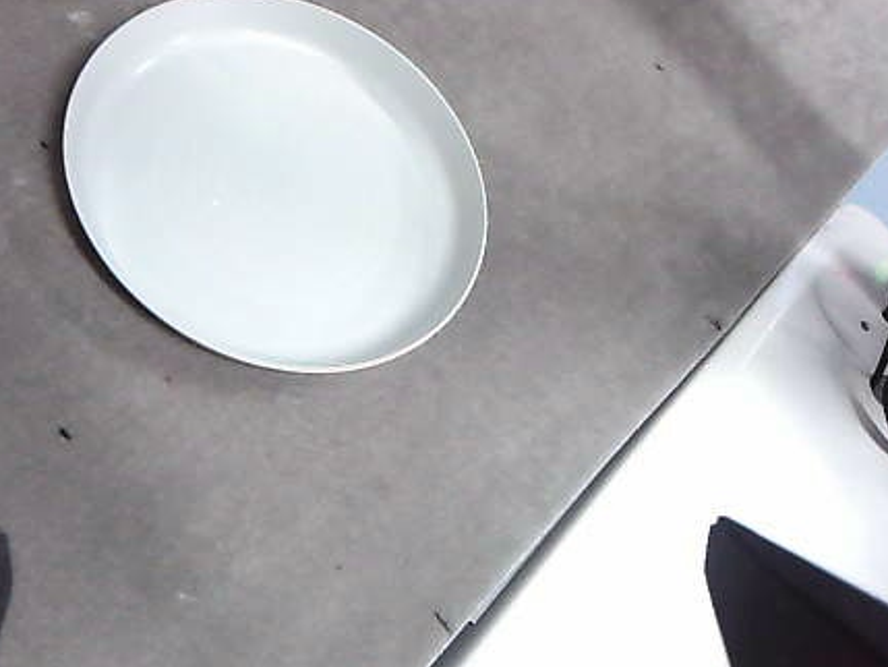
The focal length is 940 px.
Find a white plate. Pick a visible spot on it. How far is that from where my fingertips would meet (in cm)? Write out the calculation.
Where the fingertips would meet: pixel (368, 548), depth ≈ 12.3 cm
White plate: pixel (274, 177), depth ≈ 41.6 cm
Ahead = object depth - fingertip depth = 41.6 - 12.3 = 29.3 cm
Right of the fingertips ≈ -4.0 cm
Down from the fingertips ≈ -9.4 cm
Distance = √(ahead² + right² + down²) = √(29.3² + (-4.0)² + (-9.4)²) = 31.0 cm
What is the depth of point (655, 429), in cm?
44.4
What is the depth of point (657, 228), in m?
0.49
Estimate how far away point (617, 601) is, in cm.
39.9
